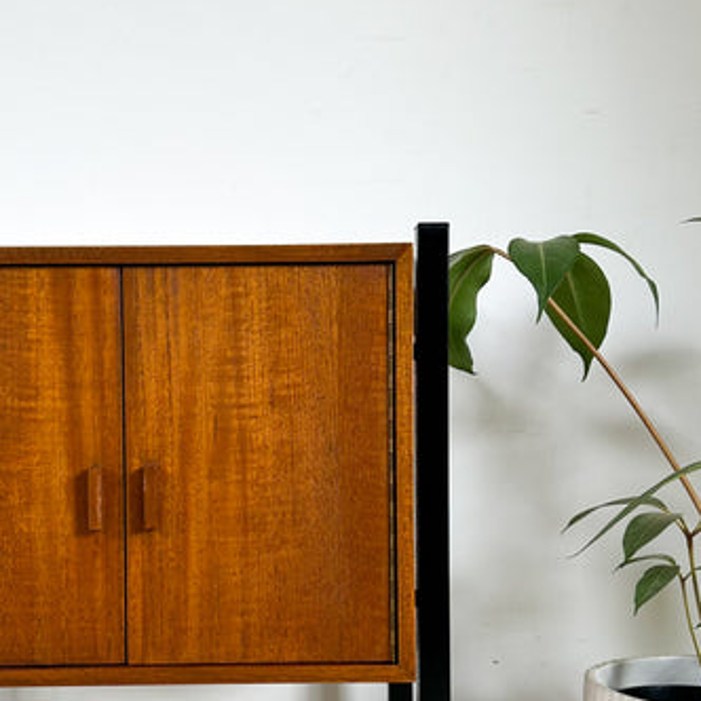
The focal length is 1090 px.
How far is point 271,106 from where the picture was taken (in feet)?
5.22

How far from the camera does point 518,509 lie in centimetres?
162

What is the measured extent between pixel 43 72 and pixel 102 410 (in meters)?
0.68

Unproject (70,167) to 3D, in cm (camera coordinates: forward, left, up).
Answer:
(156, 40, 26)

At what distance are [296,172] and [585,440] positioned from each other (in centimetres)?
57

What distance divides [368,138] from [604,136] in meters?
0.34

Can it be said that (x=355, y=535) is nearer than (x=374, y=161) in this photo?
Yes

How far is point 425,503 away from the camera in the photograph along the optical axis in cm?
110

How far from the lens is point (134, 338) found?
3.54 feet

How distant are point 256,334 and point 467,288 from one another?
30 cm

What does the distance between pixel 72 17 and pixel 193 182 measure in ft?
0.93

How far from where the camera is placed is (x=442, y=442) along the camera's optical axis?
1108 millimetres

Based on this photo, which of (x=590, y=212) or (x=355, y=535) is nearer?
(x=355, y=535)

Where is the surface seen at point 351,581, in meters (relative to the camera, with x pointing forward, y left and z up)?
(1.09, 0.00, -0.23)

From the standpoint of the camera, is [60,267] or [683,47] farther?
[683,47]

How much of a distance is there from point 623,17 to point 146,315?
92 cm

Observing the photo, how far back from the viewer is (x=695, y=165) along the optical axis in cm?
164

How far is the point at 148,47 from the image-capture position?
5.17 feet

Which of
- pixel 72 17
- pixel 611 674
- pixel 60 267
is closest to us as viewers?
pixel 60 267

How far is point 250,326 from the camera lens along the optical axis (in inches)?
43.0

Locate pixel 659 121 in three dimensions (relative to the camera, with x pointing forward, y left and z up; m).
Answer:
(1.64, -0.44, 0.32)

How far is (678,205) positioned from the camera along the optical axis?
164cm

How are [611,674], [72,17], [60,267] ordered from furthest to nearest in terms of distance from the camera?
[72,17]
[611,674]
[60,267]
